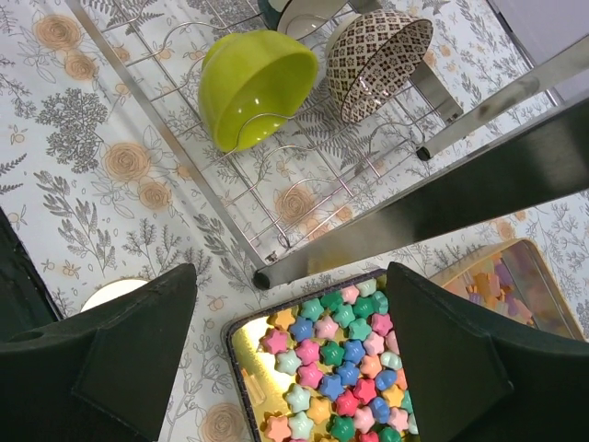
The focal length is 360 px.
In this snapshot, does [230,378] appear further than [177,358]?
Yes

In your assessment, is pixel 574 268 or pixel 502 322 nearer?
pixel 502 322

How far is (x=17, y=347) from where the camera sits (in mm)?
63

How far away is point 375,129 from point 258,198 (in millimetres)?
177

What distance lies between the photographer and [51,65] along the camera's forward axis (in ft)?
1.122

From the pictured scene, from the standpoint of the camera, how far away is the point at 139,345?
3.76 inches

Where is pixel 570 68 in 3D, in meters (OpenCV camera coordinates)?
(0.202, -0.115, 0.262)

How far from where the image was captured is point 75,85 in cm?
34.5

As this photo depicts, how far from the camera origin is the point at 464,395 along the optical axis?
0.271 feet

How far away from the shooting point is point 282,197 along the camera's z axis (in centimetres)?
38.5

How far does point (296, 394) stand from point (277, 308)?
85 mm

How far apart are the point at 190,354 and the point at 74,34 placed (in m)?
0.331

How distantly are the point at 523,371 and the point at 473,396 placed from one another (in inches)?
0.83

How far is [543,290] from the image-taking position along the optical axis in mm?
421

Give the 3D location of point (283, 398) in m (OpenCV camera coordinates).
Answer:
(-0.010, 0.162, 0.336)

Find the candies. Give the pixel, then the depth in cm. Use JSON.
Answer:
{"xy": [342, 364], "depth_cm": 35.4}

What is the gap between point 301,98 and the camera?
1.182 feet

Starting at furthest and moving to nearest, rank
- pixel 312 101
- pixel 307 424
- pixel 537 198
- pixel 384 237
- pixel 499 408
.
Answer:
pixel 312 101 → pixel 307 424 → pixel 384 237 → pixel 537 198 → pixel 499 408
